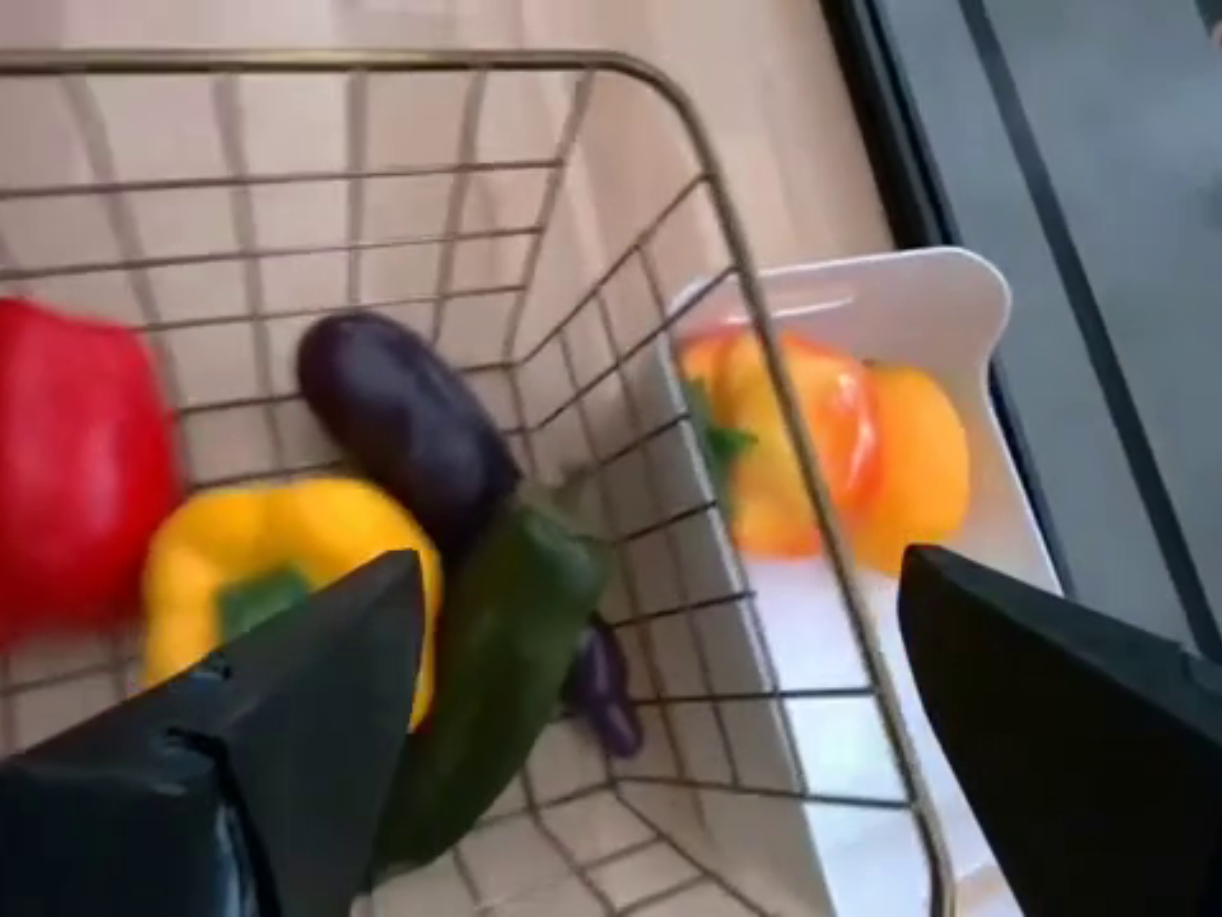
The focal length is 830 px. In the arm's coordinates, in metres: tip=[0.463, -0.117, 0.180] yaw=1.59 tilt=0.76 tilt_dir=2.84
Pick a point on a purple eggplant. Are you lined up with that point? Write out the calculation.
Purple eggplant: pixel (594, 683)
Spot straight below the gripper: (480, 685)
Error right in the image ≈ 0.041 m
Error up in the image ≈ 0.003 m
Image right, in the arm's axes = (cos(yaw), sin(yaw)) = (cos(1.59), sin(1.59)) = (-0.019, 1.000)
Image up, in the arm's axes = (-sin(yaw), cos(yaw)) = (-1.000, -0.019)
Move = error right × image right + error up × image up = 0.041 × (-0.019, 1.000) + 0.003 × (-1.000, -0.019) = (-0.004, 0.041) m
New position = tip + move = (0.463, -0.117) + (-0.004, 0.041) = (0.459, -0.076) m
Length of the move = √((-0.004)² + 0.041²) = 0.041 m
Lined up (within 0.02 m)? 0.041 ≥ 0.02, so no
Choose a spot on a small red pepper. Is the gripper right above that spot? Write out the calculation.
Small red pepper: pixel (1, 492)
Spot straight below the gripper: (480, 685)
Error right in the image ≈ -0.114 m
Error up in the image ≈ 0.037 m
Image right, in the arm's axes = (cos(yaw), sin(yaw)) = (cos(1.59), sin(1.59)) = (-0.019, 1.000)
Image up, in the arm's axes = (-sin(yaw), cos(yaw)) = (-1.000, -0.019)
Move = error right × image right + error up × image up = -0.114 × (-0.019, 1.000) + 0.037 × (-1.000, -0.019) = (-0.035, -0.115) m
New position = tip + move = (0.463, -0.117) + (-0.035, -0.115) = (0.428, -0.232) m
Length of the move = √((-0.035)² + (-0.115)²) = 0.120 m
Lined up (within 0.02 m)? 0.120 ≥ 0.02, so no
